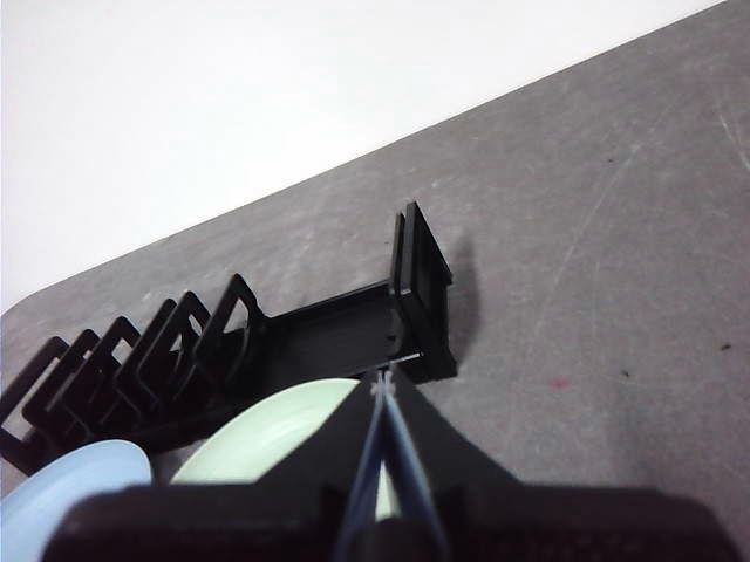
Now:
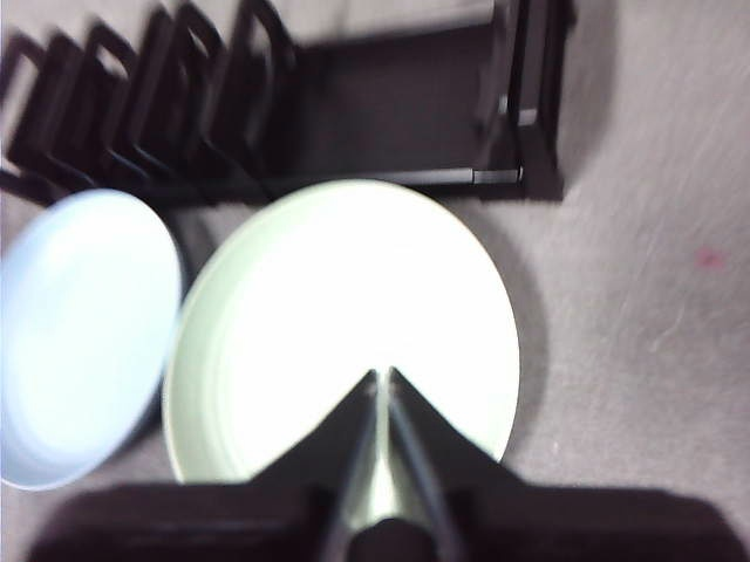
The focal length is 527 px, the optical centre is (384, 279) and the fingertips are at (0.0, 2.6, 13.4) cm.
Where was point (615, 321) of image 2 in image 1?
[506, 440]
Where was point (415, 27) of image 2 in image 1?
[348, 293]
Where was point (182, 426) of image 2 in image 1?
out of view
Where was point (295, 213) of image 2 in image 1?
[263, 409]
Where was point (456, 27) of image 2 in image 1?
[373, 287]
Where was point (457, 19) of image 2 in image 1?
[374, 284]
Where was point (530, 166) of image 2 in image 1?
[427, 350]
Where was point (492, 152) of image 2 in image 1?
[401, 345]
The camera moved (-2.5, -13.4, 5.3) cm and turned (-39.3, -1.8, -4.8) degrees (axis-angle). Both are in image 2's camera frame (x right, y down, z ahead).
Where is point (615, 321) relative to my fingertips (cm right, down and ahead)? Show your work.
In image 1: (506, 440)
Lens distortion: small
With the camera's turn undone = (506, 440) rotated by (39.3, 1.8, 4.8) degrees = (529, 74)
Shift in y = 74 - 321 = -247 px
Pixels from centre = 74 - 279 = -205 px
Depth = (focal length × move down - pixels from centre × move ahead) / shift = (527 × (-13.4) - (-205) × 5.3) / (-247) = (-7061.8 - (-1086.5)) / (-247) = -5975.3 / (-247) = 24.2 cm
Right of the camera = (x - centre x) × depth / focal length = (615 - 384) × 24.2 / 527 = 10.6 cm
Down from the camera = (y - centre y) × depth / focal length = (321 - 279) × 24.2 / 527 = 1.9 cm
From the fingertips = (right, down, depth) - fingertips = (10.6, 1.9, 24.2) - (0.0, 2.6, 13.4) = (10.6, -0.7, 10.8) cm
Between the fingers? no
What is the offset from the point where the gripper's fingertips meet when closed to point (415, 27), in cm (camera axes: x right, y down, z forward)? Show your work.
In image 1: (348, 293)
Lens distortion: small
With the camera's turn undone = (348, 293) rotated by (39.3, 1.8, 4.8) degrees = (375, -132)
Shift in y = -132 - 27 = -159 px
Pixels from centre = -132 - 279 = -411 px
Depth = (focal length × move down - pixels from centre × move ahead) / shift = (527 × (-13.4) - (-411) × 5.3) / (-159) = (-7061.8 - (-2178.3)) / (-159) = -4883.5 / (-159) = 30.7 cm
Right of the camera = (x - centre x) × depth / focal length = (415 - 384) × 30.7 / 527 = 1.8 cm
Down from the camera = (y - centre y) × depth / focal length = (27 - 279) × 30.7 / 527 = -14.7 cm
From the fingertips = (right, down, depth) - fingertips = (1.8, -14.7, 30.7) - (0.0, 2.6, 13.4) = (1.8, -17.3, 17.3) cm
Between the fingers? no
